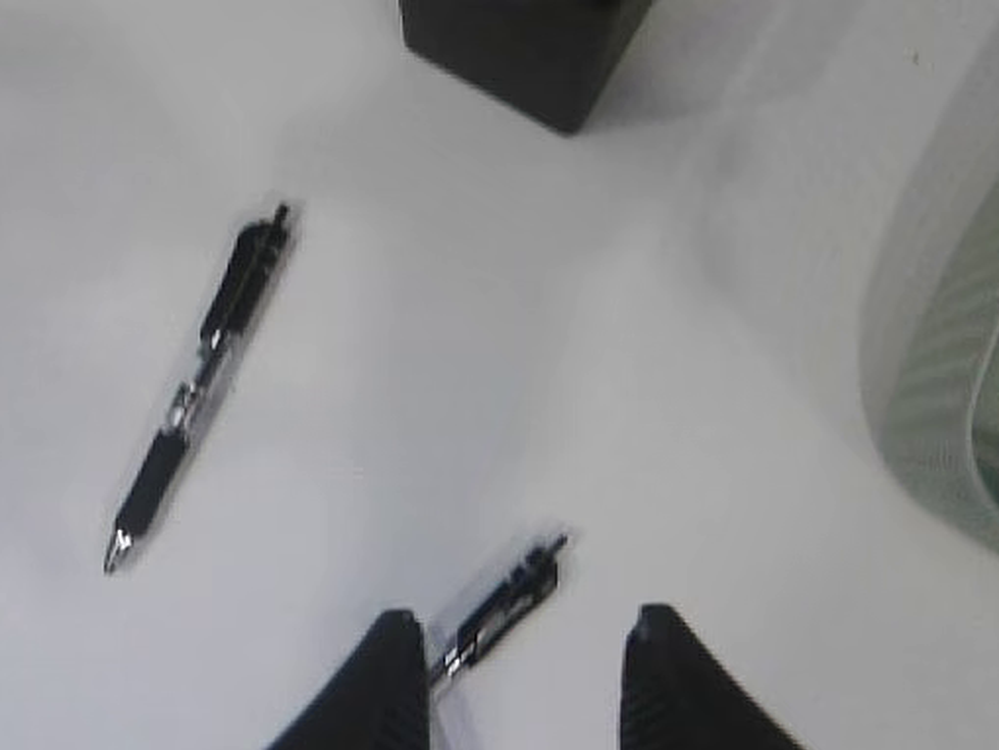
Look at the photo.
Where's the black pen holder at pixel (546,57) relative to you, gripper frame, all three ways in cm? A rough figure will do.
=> Right by 1 centimetre / up by 6 centimetres / forward by 23 centimetres
